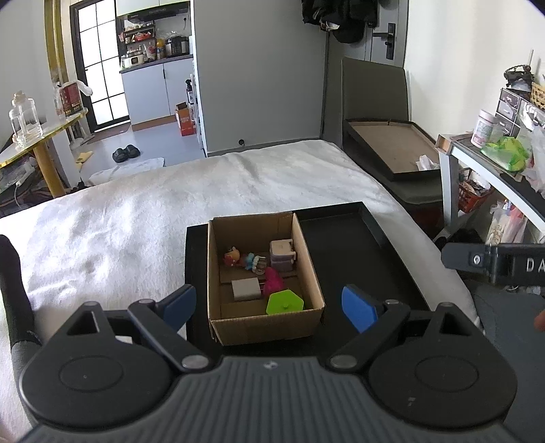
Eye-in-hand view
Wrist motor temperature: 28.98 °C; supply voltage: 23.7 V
The white bed cover at (136, 221) closer than the flat carton at (392, 153)? -> yes
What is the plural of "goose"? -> Geese
Tell which is farther away: the black tray at (358, 244) or the point at (282, 256). -> the black tray
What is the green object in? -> The green object is in an open cardboard box.
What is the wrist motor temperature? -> 28.98 °C
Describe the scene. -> A black gripper reaches over an open cardboard box holding several small colourful objects. The box stands on a black surface, with a large white covering around it. Behind are a grey partition, a dark chair and a kitchen area, with cluttered shelves on the right.
Can you measure the flat carton at (392, 153) to the grey block at (245, 288)? -> 29.7 inches
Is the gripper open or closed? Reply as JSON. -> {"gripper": "open"}
